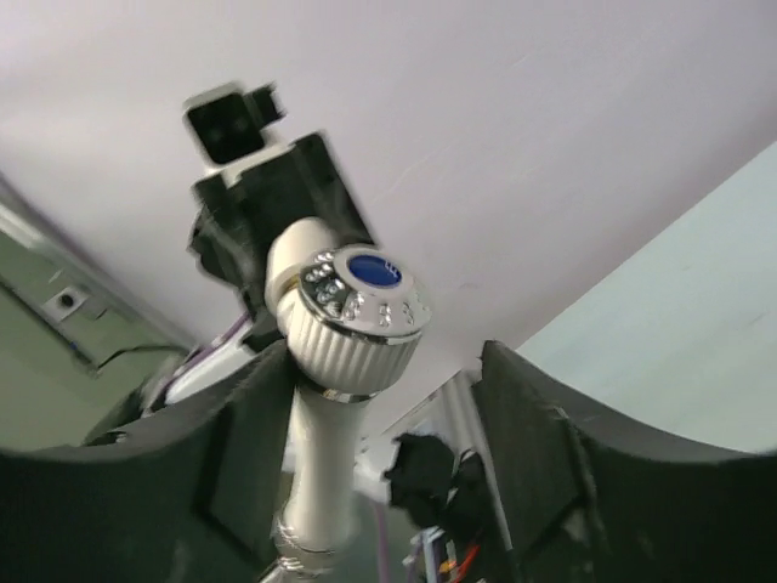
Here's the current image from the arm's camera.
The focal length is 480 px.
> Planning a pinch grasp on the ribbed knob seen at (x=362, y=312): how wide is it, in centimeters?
3.7cm
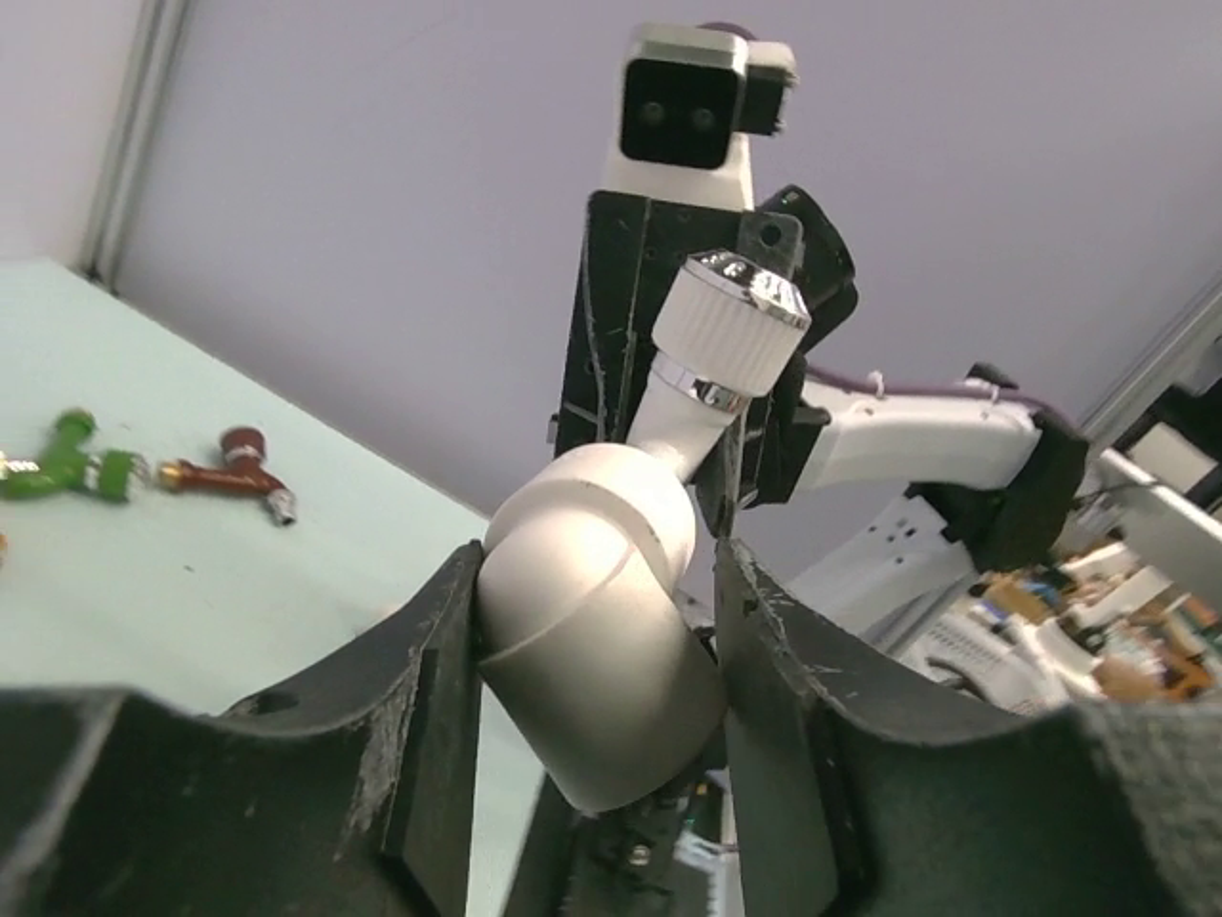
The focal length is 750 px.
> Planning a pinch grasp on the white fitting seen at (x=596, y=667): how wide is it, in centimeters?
3.3cm
